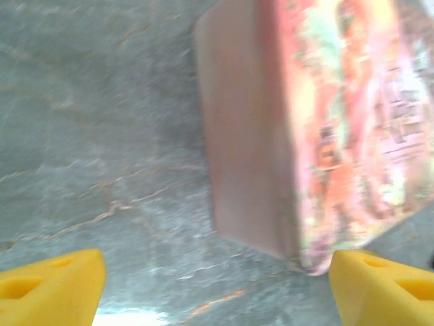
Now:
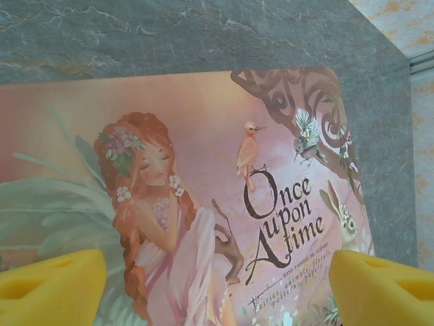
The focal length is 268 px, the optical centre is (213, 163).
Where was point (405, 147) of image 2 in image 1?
out of view
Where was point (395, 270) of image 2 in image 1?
on the gripper
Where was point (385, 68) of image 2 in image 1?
out of view
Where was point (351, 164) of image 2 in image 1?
out of view
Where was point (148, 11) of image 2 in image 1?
out of view
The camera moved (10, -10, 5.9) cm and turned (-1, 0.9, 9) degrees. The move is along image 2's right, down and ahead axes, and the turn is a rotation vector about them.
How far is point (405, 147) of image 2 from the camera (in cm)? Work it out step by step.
Same point in image 1: out of view, so can't triangulate
Depth ≈ 49.8 cm
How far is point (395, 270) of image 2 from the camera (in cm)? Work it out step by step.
Same point in image 1: it moves with the camera, so can't triangulate
Depth ≈ 7.4 cm
